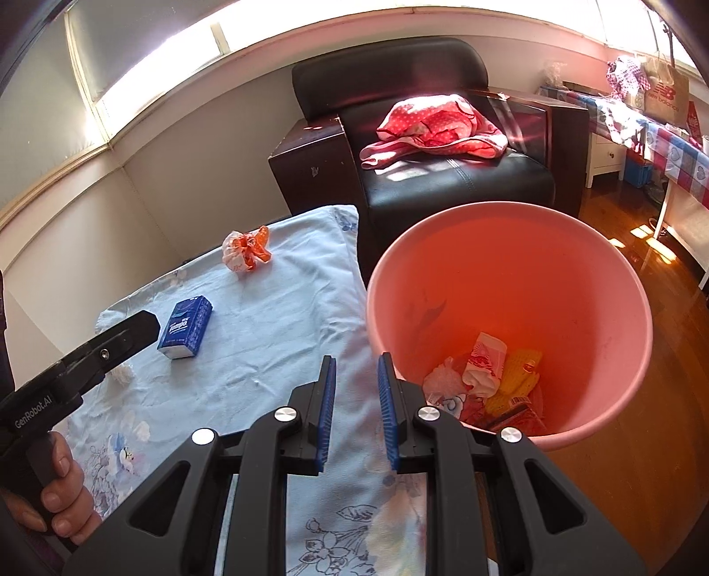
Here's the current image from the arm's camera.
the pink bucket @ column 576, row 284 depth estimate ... 20.2 cm
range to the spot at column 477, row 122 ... 75.5 cm
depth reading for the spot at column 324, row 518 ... 12.2 cm
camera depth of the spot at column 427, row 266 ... 25.7 cm
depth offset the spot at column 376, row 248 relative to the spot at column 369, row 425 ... 54.0 cm
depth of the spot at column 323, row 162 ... 54.7 cm
